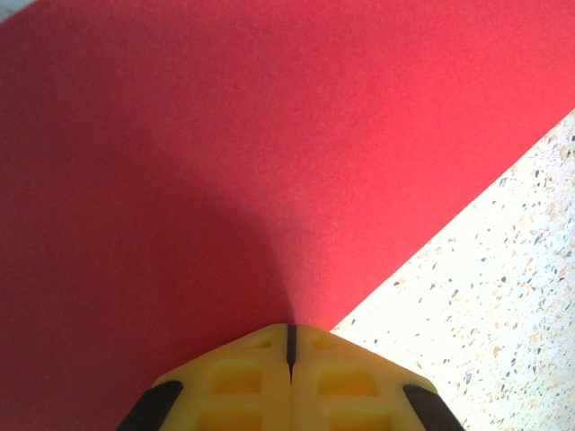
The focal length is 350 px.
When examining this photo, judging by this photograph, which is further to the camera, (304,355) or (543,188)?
(543,188)

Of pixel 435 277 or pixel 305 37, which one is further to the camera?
pixel 435 277

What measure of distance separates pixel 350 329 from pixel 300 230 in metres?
0.038

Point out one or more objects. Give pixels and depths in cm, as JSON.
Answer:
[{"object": "red paper", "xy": [269, 136], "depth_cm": 7.7}]

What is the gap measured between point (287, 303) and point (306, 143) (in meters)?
0.041

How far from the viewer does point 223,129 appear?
0.238 feet

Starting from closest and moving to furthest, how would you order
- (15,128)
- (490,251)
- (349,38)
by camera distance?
1. (15,128)
2. (349,38)
3. (490,251)

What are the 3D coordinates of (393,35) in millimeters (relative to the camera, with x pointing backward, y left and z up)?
(-84, -26, 43)

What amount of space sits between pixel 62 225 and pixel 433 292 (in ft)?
0.349

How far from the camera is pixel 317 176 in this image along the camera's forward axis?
8.5 centimetres

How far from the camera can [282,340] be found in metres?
0.080

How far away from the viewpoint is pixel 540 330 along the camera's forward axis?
0.509ft

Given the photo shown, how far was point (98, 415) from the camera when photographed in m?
0.077

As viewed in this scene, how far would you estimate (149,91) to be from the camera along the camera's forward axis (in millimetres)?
65

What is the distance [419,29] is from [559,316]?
15.0cm

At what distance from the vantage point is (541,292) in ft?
0.479

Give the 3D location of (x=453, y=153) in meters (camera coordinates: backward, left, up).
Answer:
(-0.103, -0.049, 0.018)

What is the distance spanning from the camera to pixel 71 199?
64 mm
